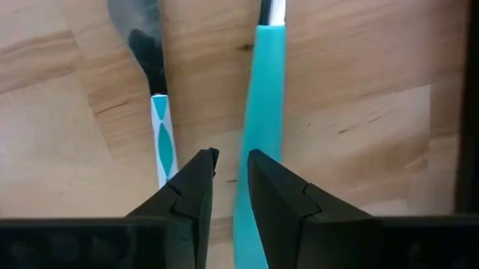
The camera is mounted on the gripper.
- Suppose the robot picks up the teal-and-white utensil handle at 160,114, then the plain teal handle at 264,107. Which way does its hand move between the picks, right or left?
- right
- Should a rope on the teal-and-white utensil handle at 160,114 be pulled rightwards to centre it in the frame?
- yes
